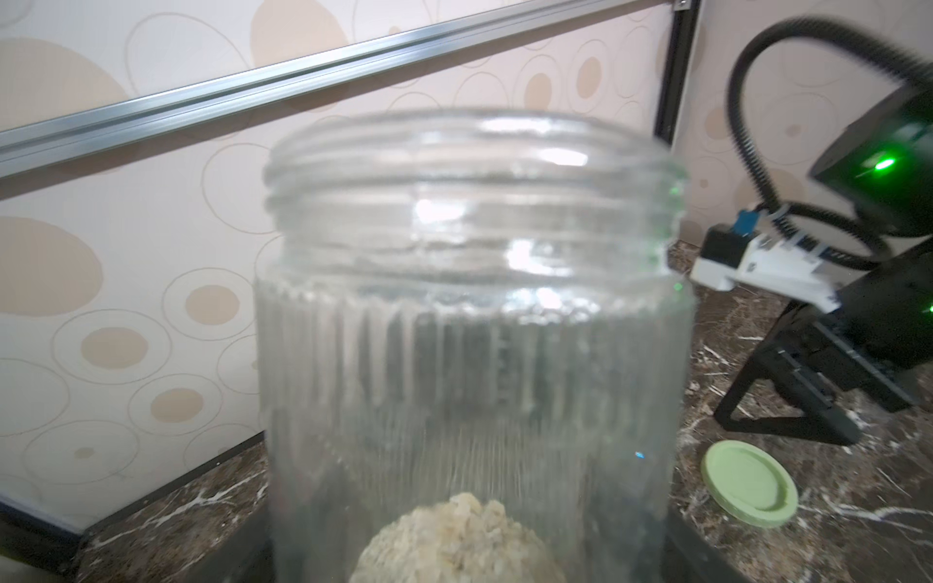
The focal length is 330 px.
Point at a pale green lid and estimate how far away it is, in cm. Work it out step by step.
Location: (750, 482)
Edge pixels: (726, 510), (772, 457)
Size in the image = √((772 − 726)² + (510 − 457)²) = 70 px
Physical size ≈ 8.1 cm
Depth = focal length × physical size / size in the image = 330 × 8.1 / 70 = 38.2 cm
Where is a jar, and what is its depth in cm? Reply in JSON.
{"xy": [432, 428], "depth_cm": 4.9}
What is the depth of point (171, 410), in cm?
46.8
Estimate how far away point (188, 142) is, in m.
0.352
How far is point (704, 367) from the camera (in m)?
0.478
